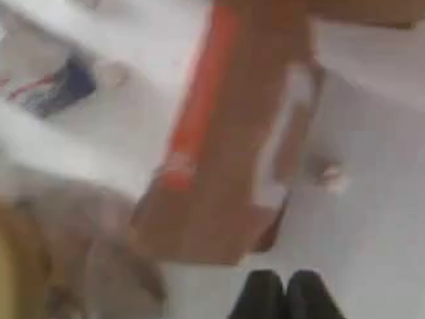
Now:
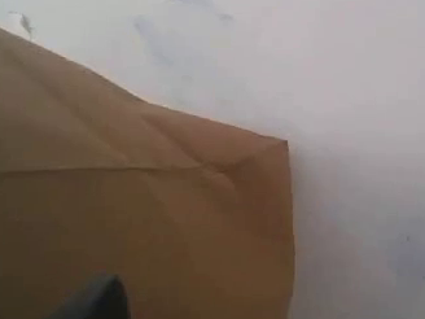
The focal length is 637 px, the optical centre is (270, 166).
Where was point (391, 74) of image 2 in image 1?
out of view
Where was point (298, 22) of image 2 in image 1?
out of view
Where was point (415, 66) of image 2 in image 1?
out of view
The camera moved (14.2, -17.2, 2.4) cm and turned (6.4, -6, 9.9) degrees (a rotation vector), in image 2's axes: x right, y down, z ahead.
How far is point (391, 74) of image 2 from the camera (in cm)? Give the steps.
In image 1: out of view, so can't triangulate
Estimated depth ≈ 38.7 cm
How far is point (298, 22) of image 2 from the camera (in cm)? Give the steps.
In image 1: out of view, so can't triangulate
Estimated depth ≈ 41.0 cm
